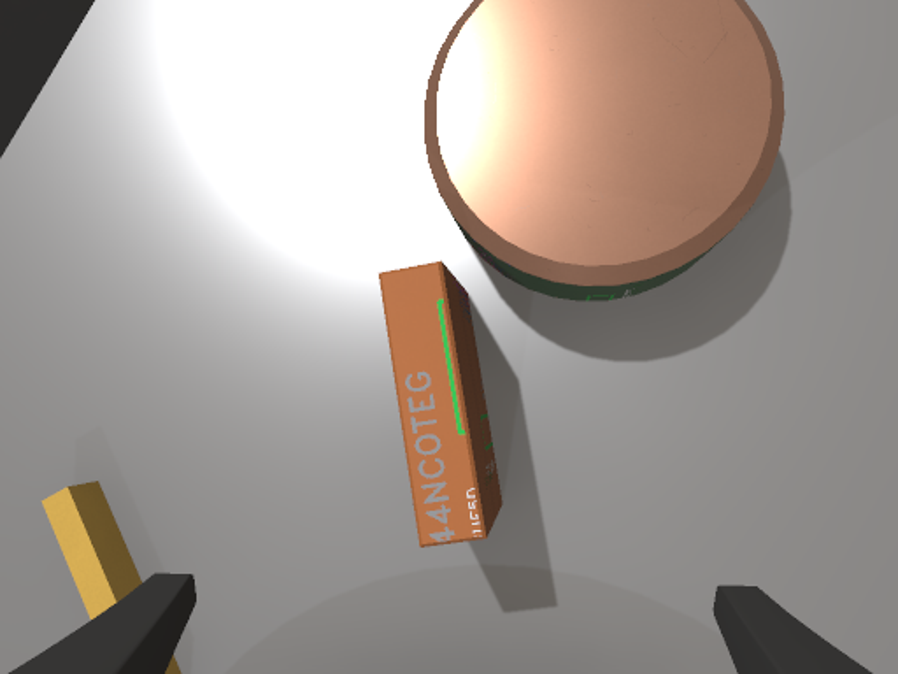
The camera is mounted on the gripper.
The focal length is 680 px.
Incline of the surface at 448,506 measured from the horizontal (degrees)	0
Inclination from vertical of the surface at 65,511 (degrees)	89
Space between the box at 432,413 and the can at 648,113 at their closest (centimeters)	1
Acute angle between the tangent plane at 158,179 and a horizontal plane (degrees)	0
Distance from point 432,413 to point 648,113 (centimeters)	9
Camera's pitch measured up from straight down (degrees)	10
